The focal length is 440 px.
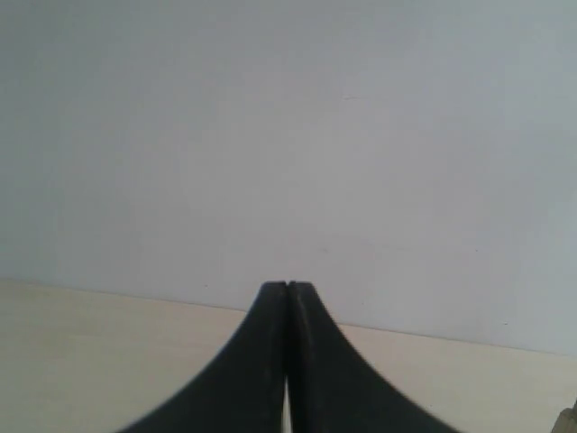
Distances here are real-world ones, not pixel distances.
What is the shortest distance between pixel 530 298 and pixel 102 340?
0.648m

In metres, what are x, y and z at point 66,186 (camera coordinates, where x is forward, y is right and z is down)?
(0.622, -0.307, -0.014)

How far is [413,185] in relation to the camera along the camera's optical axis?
643 mm

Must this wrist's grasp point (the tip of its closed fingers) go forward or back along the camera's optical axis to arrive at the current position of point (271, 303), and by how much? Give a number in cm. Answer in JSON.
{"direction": "back", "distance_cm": 1.9}

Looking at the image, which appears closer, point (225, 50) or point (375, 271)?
point (225, 50)

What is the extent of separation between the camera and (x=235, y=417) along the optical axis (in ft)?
0.200

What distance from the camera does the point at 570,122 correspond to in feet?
2.033

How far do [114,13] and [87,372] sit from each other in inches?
16.94

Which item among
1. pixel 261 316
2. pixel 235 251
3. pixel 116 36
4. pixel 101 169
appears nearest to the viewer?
pixel 261 316

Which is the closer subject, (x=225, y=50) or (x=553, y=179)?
(x=225, y=50)

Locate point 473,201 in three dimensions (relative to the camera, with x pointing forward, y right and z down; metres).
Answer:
(0.656, 0.275, 0.007)

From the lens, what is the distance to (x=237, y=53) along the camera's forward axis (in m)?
0.567

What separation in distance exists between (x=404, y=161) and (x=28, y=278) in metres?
0.581

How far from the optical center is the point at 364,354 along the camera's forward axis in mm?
664

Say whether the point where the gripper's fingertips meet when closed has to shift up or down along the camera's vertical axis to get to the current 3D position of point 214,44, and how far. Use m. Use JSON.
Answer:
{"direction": "up", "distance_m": 0.223}

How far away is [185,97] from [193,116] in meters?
0.026

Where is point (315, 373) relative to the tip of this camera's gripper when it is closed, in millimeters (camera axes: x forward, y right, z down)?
(-45, 3, -2)

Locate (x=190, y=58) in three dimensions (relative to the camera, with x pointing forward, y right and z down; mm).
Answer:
(567, -122, -176)

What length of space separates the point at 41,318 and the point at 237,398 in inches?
25.22

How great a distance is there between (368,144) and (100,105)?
0.362 metres

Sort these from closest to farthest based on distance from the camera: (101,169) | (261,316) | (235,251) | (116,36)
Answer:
(261,316), (116,36), (101,169), (235,251)

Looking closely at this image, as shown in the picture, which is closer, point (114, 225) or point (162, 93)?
point (162, 93)

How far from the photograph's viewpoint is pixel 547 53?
22.98 inches

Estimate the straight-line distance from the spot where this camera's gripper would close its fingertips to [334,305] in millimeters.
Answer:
616

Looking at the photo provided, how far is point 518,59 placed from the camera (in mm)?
586

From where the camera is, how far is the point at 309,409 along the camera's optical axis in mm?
66

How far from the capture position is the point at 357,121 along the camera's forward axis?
0.606 m
